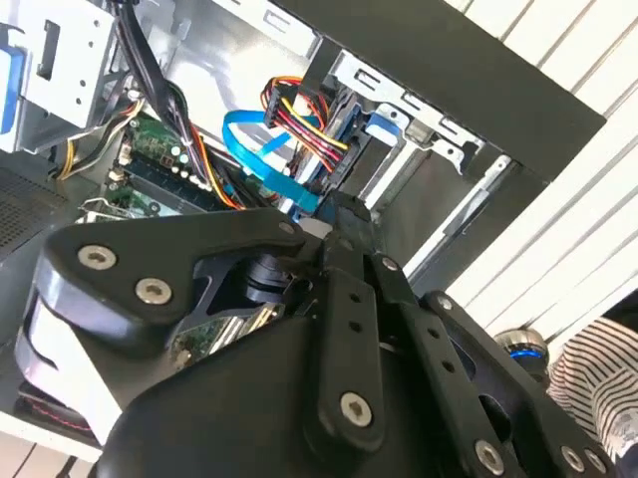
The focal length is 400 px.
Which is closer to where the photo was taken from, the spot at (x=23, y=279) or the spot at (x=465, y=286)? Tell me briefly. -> The spot at (x=23, y=279) is in front.
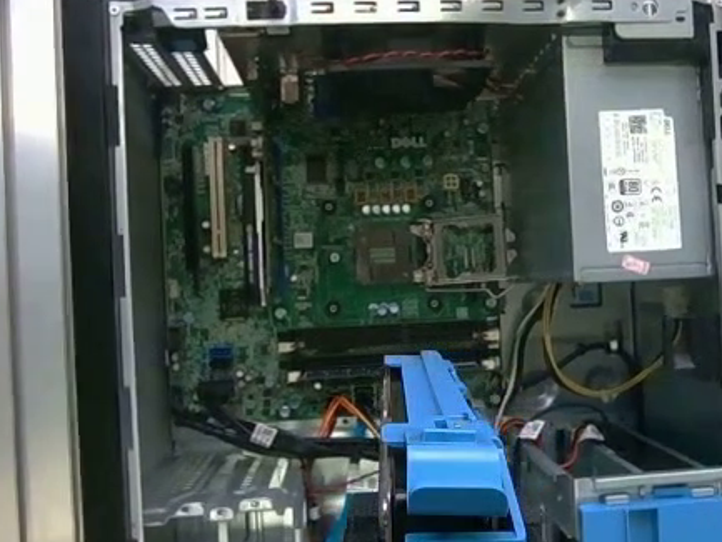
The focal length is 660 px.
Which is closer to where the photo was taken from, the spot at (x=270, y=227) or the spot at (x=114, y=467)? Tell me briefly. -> The spot at (x=114, y=467) is in front.
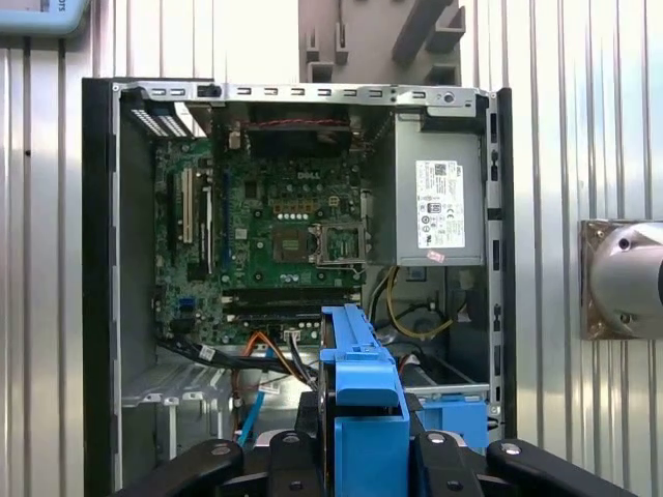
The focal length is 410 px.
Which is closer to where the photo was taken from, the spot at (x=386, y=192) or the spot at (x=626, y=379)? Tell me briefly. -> The spot at (x=386, y=192) is in front.
